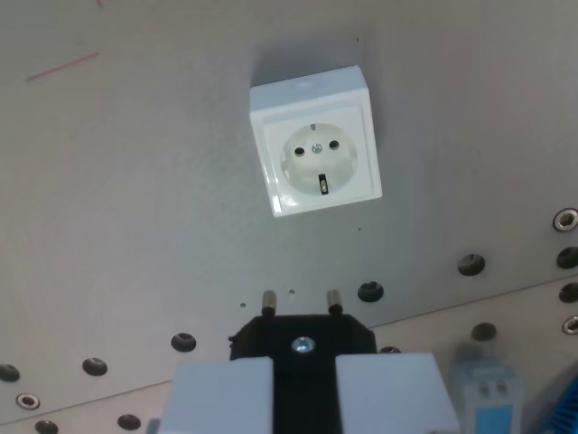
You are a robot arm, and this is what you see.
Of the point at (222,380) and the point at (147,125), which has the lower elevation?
the point at (147,125)
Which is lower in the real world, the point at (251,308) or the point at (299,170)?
the point at (251,308)
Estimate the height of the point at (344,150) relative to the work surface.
roughly 36 millimetres
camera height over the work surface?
roughly 314 millimetres
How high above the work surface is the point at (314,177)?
roughly 36 millimetres
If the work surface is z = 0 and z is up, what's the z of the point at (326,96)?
roughly 44 millimetres
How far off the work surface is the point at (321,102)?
roughly 47 millimetres
